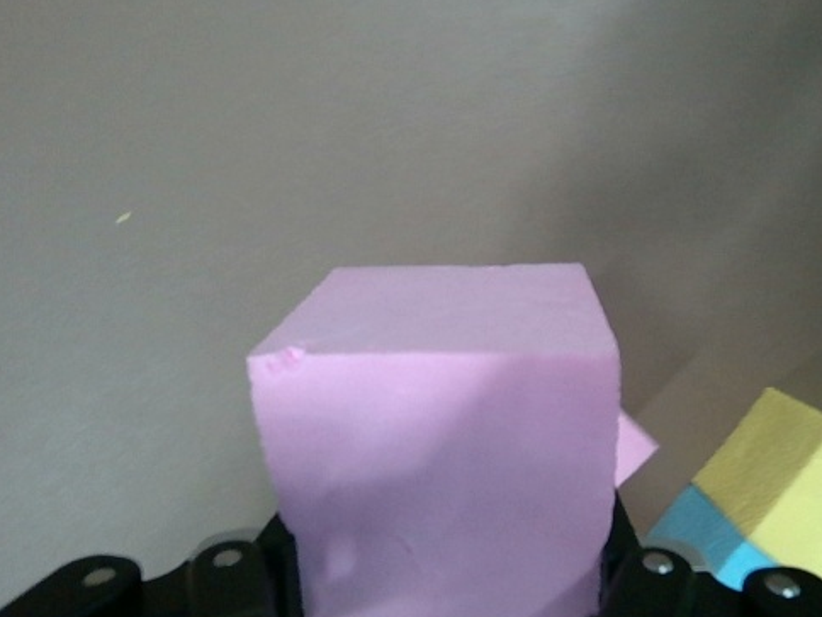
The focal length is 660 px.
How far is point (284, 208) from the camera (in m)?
0.287
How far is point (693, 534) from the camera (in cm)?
28.6
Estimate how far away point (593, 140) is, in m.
0.298
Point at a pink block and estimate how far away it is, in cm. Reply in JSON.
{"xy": [437, 405], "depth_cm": 11.0}
